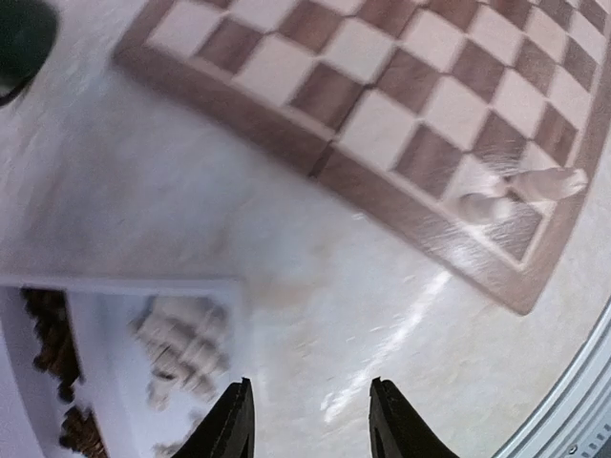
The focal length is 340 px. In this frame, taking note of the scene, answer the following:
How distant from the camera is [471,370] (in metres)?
0.186

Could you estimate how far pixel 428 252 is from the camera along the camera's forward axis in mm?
159

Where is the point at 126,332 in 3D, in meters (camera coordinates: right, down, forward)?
(-0.116, 0.066, 0.189)

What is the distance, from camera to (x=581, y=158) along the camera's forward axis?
151mm

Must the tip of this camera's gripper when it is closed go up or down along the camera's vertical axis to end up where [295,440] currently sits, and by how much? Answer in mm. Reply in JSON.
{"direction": "down", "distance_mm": 88}

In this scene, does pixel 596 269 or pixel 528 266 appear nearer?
pixel 528 266

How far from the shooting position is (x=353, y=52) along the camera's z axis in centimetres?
15.2

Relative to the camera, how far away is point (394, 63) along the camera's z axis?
0.152 metres

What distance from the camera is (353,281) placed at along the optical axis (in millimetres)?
185

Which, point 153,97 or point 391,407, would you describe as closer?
point 391,407

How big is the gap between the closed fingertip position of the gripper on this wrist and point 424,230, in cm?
9.7

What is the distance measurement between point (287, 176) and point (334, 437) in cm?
16.7

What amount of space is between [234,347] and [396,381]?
0.328ft

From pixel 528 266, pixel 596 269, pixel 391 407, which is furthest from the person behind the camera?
pixel 596 269

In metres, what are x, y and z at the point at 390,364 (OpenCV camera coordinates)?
(0.050, 0.081, 0.187)

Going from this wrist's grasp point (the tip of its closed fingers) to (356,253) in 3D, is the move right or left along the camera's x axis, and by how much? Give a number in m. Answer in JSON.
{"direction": "right", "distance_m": 0.026}

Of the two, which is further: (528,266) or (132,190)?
(132,190)

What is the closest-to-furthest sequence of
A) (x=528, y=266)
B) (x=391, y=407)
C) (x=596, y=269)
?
(x=391, y=407) → (x=528, y=266) → (x=596, y=269)

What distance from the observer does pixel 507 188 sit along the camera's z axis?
0.154m

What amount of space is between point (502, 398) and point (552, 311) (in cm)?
6.9

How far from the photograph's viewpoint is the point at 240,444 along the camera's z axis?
0.081 meters

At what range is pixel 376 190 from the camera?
6.14 inches

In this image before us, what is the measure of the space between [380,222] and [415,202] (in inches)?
0.78

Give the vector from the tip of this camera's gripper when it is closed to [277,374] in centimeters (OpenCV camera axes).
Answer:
(-1.9, 3.6, 9.5)

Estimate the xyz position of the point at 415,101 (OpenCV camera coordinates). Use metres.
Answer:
(0.054, -0.063, 0.153)

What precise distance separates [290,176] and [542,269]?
0.499 ft

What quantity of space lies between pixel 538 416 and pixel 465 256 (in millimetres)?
164
